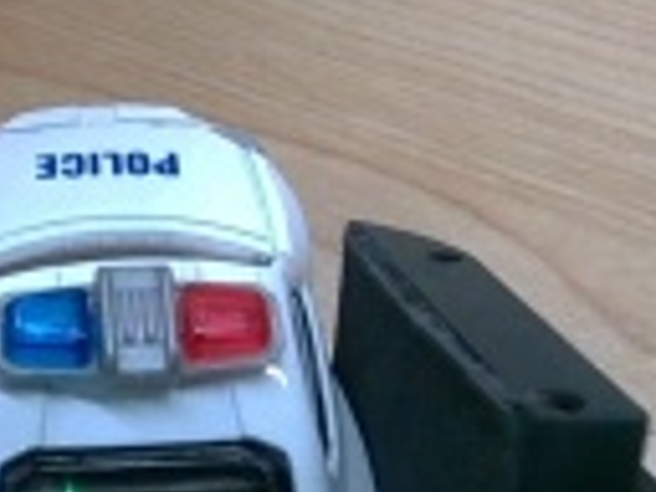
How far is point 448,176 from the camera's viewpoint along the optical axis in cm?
15.7

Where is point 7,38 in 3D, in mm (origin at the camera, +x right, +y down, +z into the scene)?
(-47, -31, 160)

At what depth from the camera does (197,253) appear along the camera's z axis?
0.089 meters

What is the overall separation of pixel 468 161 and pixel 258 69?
31 mm

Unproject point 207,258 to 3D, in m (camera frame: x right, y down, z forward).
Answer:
(-0.010, 0.001, 0.088)

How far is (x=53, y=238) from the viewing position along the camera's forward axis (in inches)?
3.36

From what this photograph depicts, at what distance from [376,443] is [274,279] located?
0.015 metres

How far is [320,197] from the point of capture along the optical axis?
154 mm

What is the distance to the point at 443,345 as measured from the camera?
0.269 ft

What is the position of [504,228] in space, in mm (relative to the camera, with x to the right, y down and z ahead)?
(21, -2, 154)

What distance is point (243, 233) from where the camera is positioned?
0.089 m

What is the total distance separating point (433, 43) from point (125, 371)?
104 millimetres

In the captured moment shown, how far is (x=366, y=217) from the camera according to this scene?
0.153 meters

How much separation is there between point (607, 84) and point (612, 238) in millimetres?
24

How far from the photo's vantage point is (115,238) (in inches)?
3.42

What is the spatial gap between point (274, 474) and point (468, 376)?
0.048 feet

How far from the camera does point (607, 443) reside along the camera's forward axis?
7.5cm
